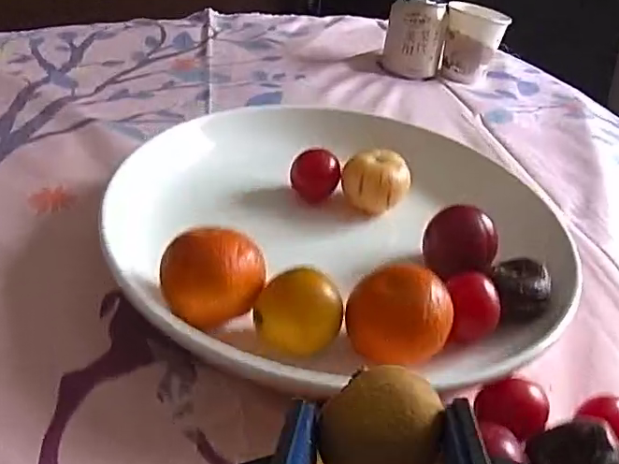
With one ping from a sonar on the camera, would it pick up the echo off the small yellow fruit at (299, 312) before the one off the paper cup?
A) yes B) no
A)
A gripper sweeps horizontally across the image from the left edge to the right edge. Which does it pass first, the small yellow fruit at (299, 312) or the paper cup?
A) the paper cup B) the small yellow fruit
B)
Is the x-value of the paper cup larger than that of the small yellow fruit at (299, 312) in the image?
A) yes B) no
A)
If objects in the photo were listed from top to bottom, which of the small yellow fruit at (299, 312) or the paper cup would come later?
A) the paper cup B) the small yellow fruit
B)
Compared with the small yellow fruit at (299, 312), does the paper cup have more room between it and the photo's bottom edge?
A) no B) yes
B)
